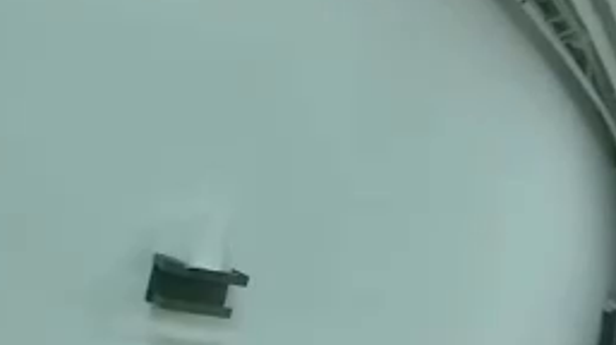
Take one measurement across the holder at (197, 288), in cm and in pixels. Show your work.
Physical size ≈ 17.5 cm
Edge pixels: (149, 278), (231, 297)
Apparent size = √((231 − 149)² + (297 − 278)²) = 84 px
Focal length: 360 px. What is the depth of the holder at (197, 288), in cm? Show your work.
Depth = focal length × physical size / apparent size = 360 × 17.5 / 84 = 75.0 cm
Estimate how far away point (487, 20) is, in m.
1.369
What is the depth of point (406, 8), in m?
1.072
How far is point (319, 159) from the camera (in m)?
0.898
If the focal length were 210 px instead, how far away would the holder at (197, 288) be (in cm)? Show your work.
Depth = focal length × physical size / apparent size = 210 × 17.5 / 84 = 43.8 cm
